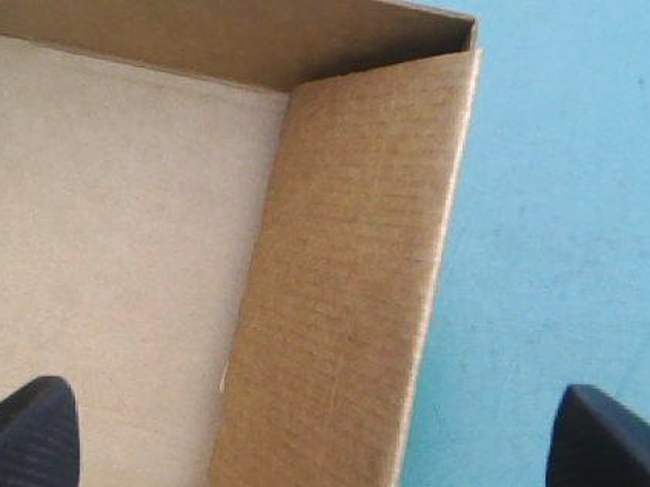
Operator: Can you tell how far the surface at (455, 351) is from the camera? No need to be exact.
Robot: 31 cm from the camera.
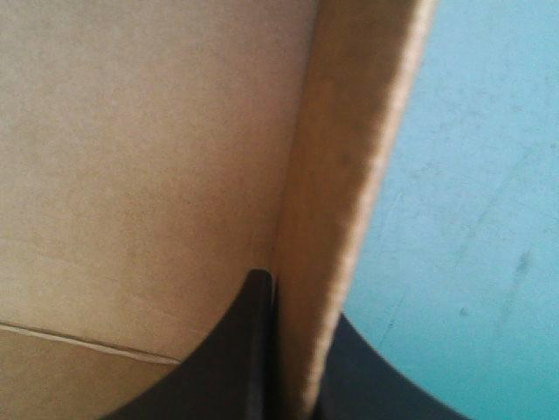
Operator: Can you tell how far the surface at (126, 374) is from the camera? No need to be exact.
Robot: 19 cm from the camera.
